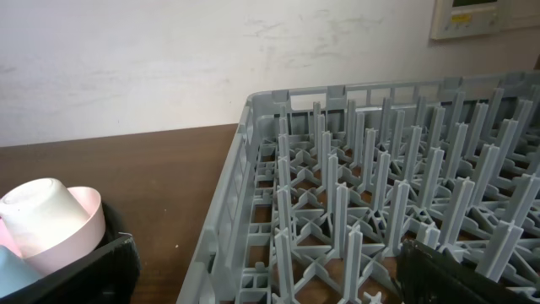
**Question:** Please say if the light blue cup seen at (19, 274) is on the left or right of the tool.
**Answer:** Left, that's it.

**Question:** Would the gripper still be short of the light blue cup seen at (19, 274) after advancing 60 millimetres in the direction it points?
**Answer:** yes

